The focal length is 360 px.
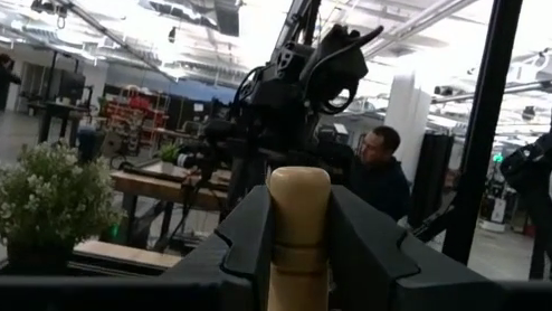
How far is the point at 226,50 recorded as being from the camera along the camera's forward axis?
17.799 ft

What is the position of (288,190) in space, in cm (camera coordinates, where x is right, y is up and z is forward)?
(0.3, -0.9, 9.7)

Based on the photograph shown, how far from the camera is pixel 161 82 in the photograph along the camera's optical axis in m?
5.38

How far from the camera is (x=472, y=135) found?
64.5cm

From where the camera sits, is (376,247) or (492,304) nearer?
(492,304)

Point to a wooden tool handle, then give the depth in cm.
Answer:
[298, 235], 9.7 cm

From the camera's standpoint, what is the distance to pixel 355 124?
5192 mm

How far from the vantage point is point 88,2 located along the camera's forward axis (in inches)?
197.52

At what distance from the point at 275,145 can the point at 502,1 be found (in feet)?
1.69

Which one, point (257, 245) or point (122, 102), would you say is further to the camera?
point (122, 102)

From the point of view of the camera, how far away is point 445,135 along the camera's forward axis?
199.13 inches

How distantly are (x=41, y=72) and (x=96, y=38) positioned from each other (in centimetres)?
93.7

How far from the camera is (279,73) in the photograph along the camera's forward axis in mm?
520

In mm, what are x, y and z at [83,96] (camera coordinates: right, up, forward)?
(-2887, 879, 5268)

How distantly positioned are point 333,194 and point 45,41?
250.01 inches

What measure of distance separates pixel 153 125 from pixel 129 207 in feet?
13.12

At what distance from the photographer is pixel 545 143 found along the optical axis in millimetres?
771

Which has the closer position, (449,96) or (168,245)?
(168,245)
